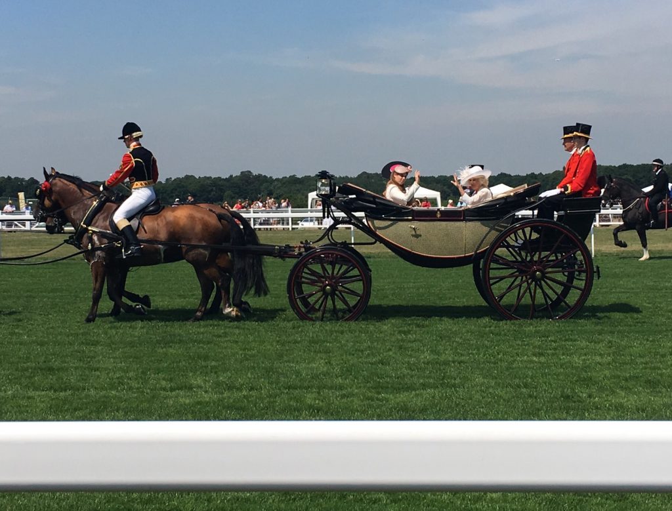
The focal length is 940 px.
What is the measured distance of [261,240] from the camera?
105 feet

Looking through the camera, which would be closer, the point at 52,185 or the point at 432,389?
the point at 432,389

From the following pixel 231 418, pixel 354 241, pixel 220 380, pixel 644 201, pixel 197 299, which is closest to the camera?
pixel 231 418

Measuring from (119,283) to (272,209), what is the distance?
1169 inches

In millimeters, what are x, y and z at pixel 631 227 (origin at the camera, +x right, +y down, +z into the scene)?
(7071, -675, 22484)

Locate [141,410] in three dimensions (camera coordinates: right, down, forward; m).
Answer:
(-1.34, 1.07, 6.48)

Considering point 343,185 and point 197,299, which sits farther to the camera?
point 197,299

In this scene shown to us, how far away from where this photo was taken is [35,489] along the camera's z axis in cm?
167

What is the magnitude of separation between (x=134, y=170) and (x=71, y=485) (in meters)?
9.90

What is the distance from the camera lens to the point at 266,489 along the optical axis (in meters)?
1.69

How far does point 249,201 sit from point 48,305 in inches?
1609

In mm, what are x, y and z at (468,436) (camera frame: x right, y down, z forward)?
(229, 312, 1617)

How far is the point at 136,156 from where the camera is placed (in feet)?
36.9

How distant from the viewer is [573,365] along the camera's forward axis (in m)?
8.13

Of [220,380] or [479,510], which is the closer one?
[479,510]

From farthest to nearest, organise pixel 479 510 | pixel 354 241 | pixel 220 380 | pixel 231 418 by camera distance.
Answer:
1. pixel 354 241
2. pixel 220 380
3. pixel 231 418
4. pixel 479 510

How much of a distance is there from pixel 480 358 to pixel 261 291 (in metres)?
3.84

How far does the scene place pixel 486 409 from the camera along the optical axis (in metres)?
6.34

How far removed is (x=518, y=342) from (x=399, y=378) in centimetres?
228

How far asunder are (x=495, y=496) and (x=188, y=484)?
336 centimetres

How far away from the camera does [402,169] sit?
1141 centimetres

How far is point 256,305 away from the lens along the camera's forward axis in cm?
1332

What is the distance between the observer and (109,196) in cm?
1177
